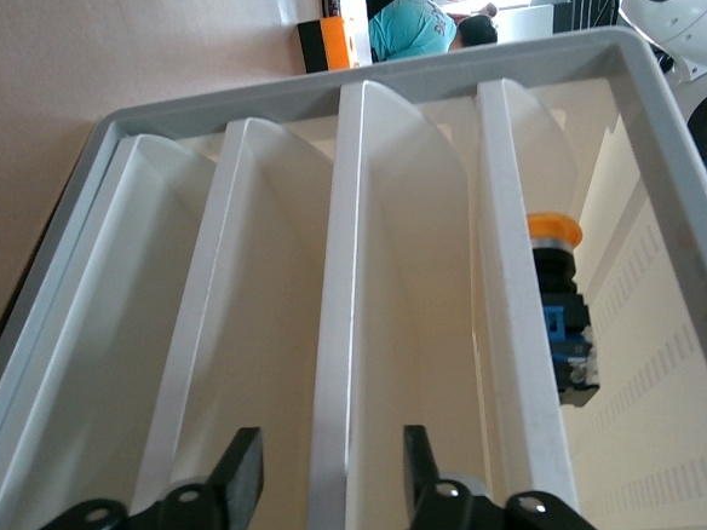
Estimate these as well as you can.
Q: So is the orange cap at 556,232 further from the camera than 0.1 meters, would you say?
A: Yes.
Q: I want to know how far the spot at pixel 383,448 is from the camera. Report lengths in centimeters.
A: 20.1 centimeters.
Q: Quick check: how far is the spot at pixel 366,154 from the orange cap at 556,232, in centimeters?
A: 9.5 centimeters.
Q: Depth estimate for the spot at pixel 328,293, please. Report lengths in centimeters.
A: 17.8 centimeters.
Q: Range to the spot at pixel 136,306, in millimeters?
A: 248 millimeters.
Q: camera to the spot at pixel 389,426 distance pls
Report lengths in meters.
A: 0.218 meters.
